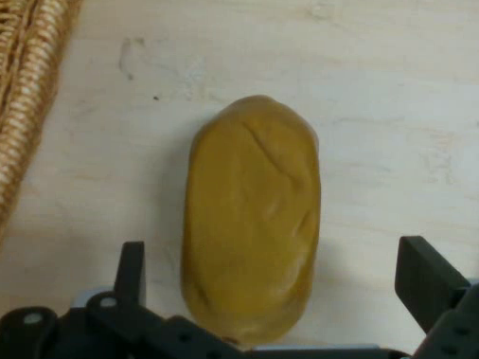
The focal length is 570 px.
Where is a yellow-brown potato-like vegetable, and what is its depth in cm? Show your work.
Location: (253, 206)
Endpoints: (185, 216), (318, 225)
Size in the image = sqrt((318 - 185)^2 + (225 - 216)^2) = 133 px
Actual size: about 4.5 cm
Distance from the camera = focal length * actual size / size in the image = 570 * 4.5 / 133 = 19.3 cm
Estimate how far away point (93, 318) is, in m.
0.132
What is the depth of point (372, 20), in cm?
27.1
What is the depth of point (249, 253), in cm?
18.8
